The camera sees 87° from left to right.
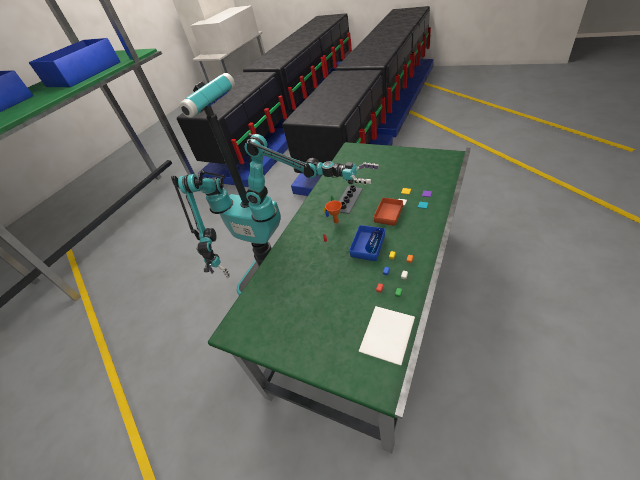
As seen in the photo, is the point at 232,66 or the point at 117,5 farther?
the point at 232,66

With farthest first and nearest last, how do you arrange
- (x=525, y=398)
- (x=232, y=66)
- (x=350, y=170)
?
(x=232, y=66) > (x=525, y=398) > (x=350, y=170)

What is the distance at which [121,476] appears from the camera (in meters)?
2.149

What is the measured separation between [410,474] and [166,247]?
305.7cm

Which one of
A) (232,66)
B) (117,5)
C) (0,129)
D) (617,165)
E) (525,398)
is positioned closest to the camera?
(525,398)

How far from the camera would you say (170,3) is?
607.1 cm

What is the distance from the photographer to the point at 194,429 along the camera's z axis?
227.8cm

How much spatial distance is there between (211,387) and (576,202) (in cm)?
354.4

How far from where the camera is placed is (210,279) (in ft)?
10.586

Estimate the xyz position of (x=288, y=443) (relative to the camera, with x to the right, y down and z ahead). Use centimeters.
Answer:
(-19.8, 127.6, 212.5)

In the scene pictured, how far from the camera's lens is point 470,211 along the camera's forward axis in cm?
329.3

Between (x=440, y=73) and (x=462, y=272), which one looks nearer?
(x=462, y=272)

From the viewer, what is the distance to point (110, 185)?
4.845 m

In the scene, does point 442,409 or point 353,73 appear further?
point 353,73

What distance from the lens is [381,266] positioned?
1.907 metres

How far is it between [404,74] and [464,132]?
1.175 m

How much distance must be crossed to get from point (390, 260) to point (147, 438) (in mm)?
2020

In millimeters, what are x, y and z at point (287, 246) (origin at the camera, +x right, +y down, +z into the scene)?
(-206, 41, 2145)

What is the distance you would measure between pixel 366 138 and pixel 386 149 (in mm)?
1065

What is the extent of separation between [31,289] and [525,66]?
7.283 meters

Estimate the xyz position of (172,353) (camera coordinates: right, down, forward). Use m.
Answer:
(-1.185, 0.912, 2.722)

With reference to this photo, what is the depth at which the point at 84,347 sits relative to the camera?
290.8 cm

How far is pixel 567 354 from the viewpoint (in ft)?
7.294
